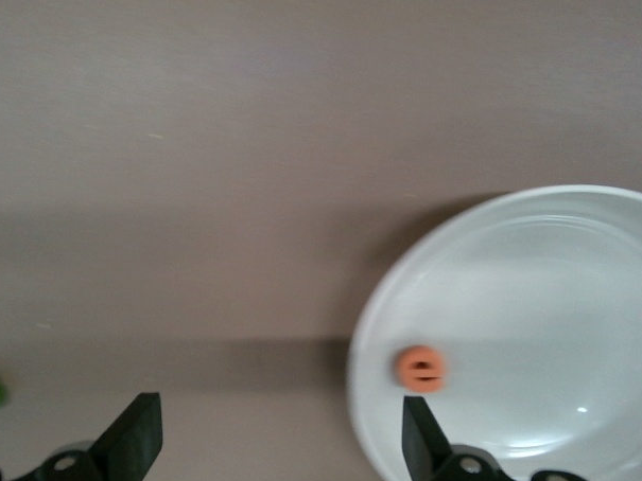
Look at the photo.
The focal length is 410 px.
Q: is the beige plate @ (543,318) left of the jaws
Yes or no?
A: No.
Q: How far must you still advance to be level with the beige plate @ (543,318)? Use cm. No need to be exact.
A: 6 centimetres ahead.
